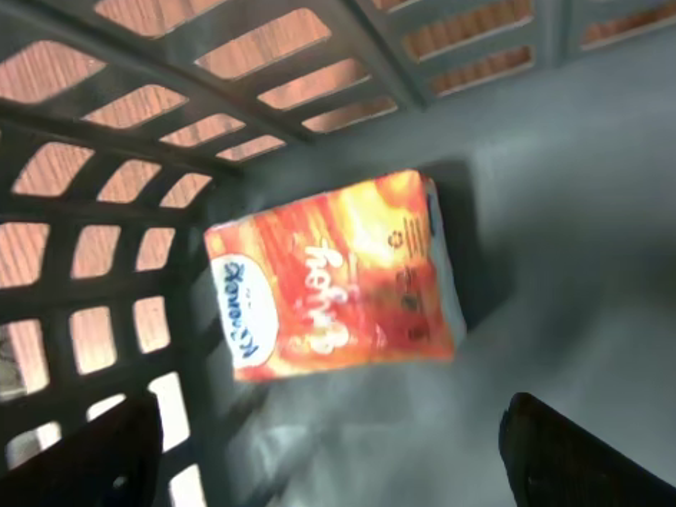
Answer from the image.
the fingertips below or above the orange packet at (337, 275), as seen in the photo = below
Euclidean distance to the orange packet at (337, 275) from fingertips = 4.5 cm
